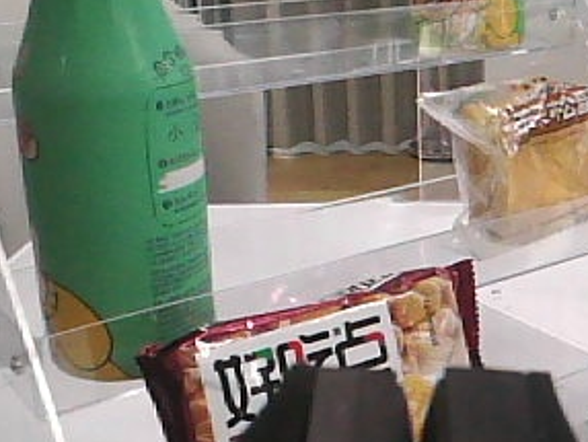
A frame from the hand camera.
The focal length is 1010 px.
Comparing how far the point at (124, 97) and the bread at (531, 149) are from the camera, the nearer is the point at (124, 97).
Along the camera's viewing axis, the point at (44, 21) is 36.7 cm out.
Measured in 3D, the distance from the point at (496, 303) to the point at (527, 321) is 4.0 cm.
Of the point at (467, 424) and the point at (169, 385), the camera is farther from the point at (169, 385).
